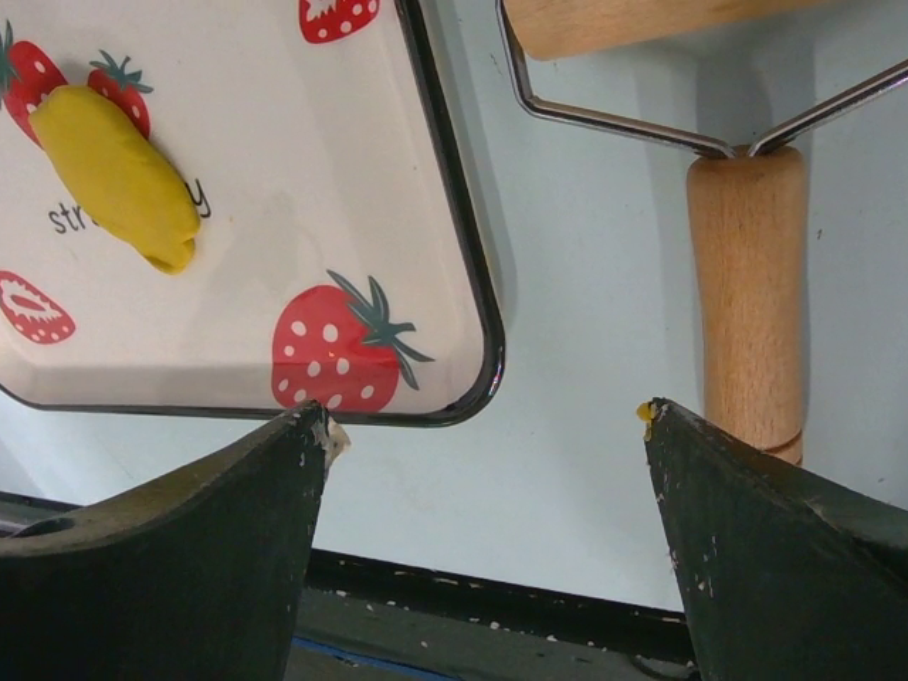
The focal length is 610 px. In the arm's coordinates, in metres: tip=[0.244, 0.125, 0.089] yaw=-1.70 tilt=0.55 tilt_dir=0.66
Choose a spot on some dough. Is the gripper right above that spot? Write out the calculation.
Dough: pixel (117, 178)
Where the gripper would land: (577, 293)
Offset right in the image: about -0.192 m
Offset up in the image: about 0.026 m
Image right, in the arm's axes = (cos(yaw), sin(yaw)) = (cos(-1.70), sin(-1.70)) = (-0.129, -0.992)
Image up, in the arm's axes = (-sin(yaw), cos(yaw)) = (0.992, -0.129)
Move = offset right * image right + offset up * image up = -0.192 * (-0.129, -0.992) + 0.026 * (0.992, -0.129) = (0.051, 0.187) m
Target = tip + move = (0.244, 0.125) + (0.051, 0.187) = (0.295, 0.312) m
Distance to move = sqrt(0.051^2 + 0.187^2) = 0.194 m
Lined up (within 0.02 m)? 0.194 >= 0.02, so no
